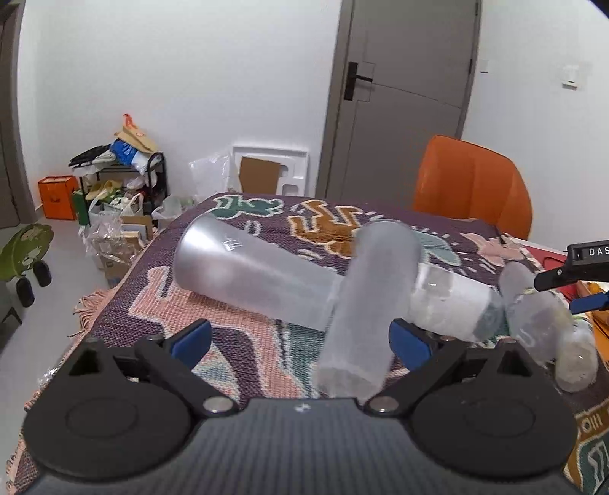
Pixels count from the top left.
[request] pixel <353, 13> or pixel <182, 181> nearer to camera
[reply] pixel <353, 13>
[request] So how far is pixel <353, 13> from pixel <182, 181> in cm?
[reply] 148.3
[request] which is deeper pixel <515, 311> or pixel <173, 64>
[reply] pixel <173, 64>
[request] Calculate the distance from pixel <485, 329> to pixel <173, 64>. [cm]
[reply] 185.6
